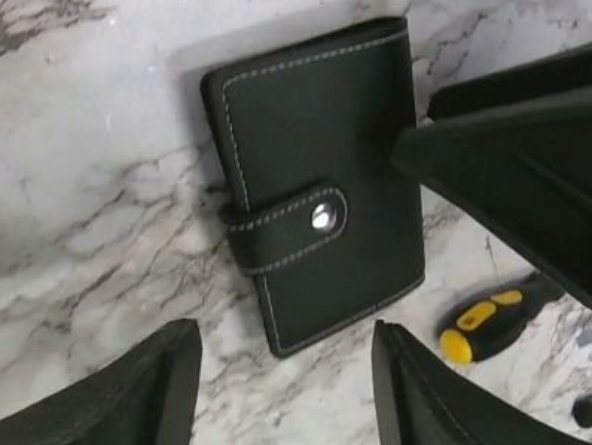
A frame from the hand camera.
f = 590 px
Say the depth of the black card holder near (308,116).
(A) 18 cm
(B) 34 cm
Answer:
(A) 18 cm
